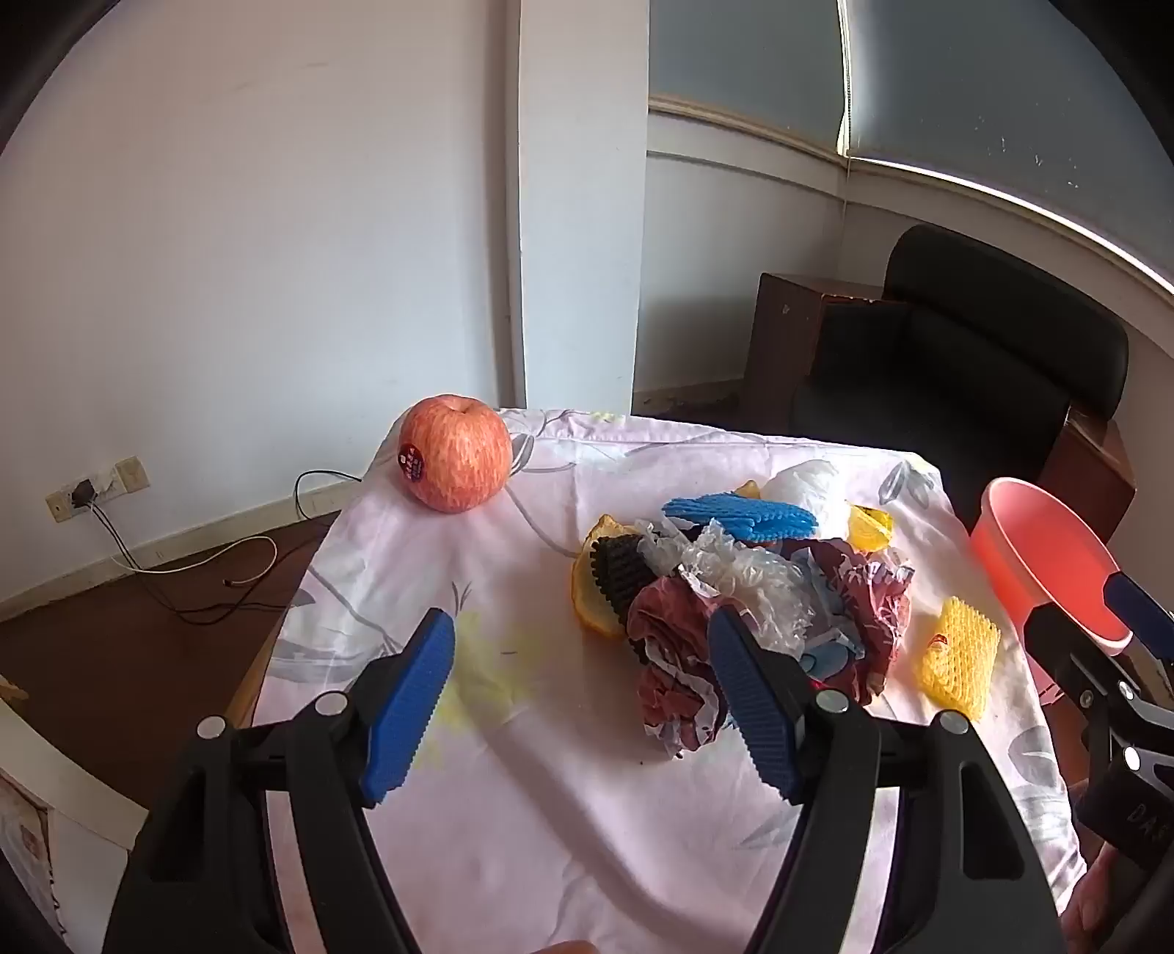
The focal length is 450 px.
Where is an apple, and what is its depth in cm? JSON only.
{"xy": [454, 442], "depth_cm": 27.7}
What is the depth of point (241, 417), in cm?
80.7
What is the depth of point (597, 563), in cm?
24.2
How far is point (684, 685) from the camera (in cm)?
17.3
